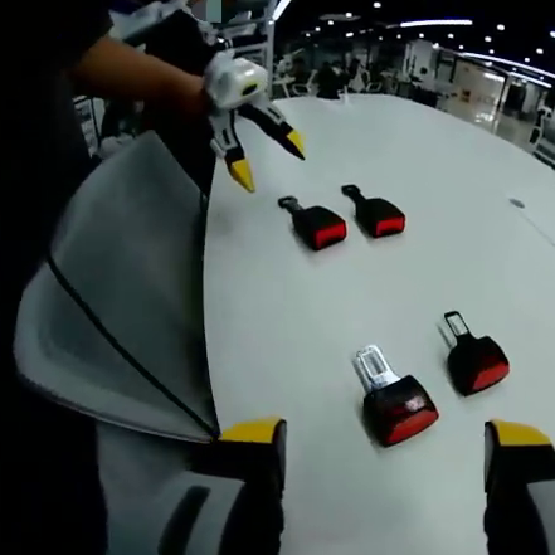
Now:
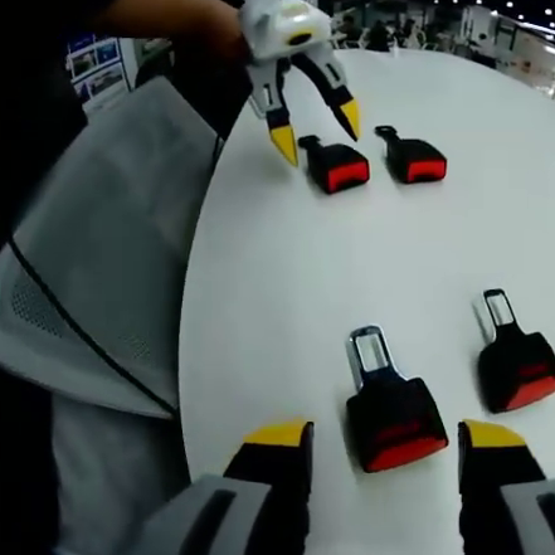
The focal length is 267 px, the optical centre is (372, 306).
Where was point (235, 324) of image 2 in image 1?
[259, 356]
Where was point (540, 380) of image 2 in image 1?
[494, 368]
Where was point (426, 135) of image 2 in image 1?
[385, 193]
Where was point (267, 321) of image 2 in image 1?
[286, 352]
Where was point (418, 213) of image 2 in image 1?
[387, 261]
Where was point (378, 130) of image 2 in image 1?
[344, 189]
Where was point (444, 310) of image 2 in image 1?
[417, 330]
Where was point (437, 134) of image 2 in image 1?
[393, 188]
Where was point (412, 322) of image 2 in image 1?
[395, 342]
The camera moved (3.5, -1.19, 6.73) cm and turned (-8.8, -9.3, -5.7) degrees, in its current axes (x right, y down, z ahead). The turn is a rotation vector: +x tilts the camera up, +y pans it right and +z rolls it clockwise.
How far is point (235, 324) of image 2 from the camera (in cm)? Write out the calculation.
In image 1: (259, 356)
Lens distortion: too large to triangulate
Depth ≈ 18.4 cm
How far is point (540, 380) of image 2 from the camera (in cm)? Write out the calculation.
In image 1: (494, 368)
Lens distortion: too large to triangulate
Depth ≈ 13.8 cm
